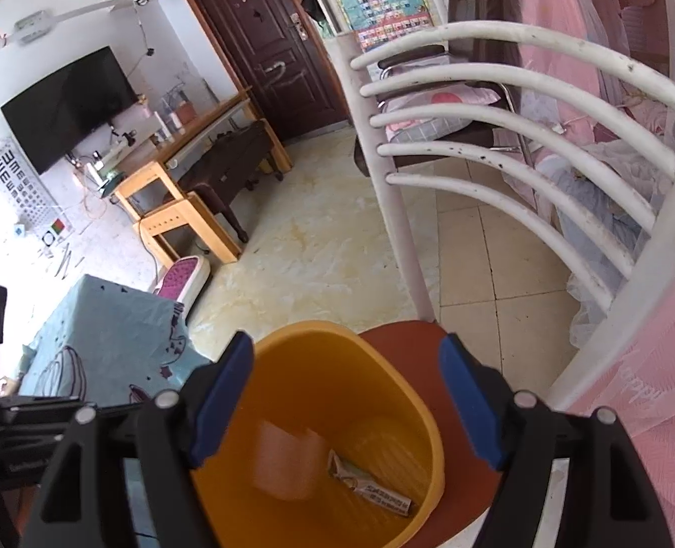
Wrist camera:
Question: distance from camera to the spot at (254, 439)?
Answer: 312 mm

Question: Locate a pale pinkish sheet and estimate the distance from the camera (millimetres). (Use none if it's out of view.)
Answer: (291, 462), 343 mm

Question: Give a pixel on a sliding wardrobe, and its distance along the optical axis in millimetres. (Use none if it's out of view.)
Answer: none

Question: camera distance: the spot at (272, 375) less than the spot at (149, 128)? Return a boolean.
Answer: true

